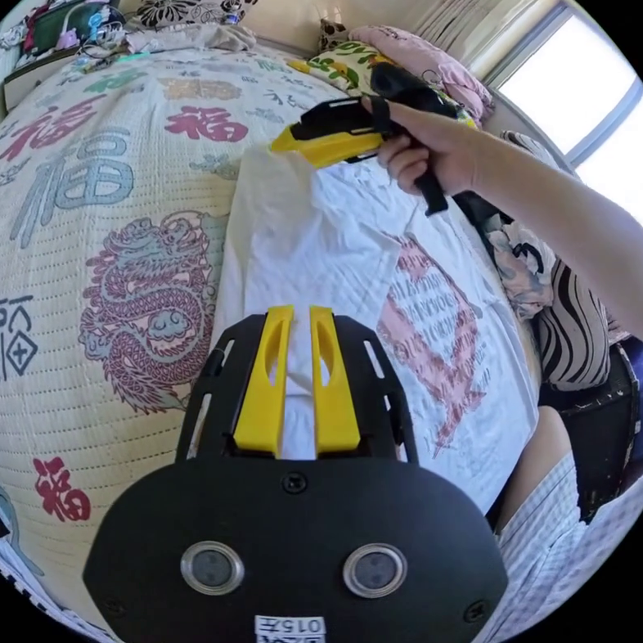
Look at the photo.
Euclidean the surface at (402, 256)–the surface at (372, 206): 10.3 cm
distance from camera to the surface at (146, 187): 18.4 cm
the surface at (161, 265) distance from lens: 17.4 cm
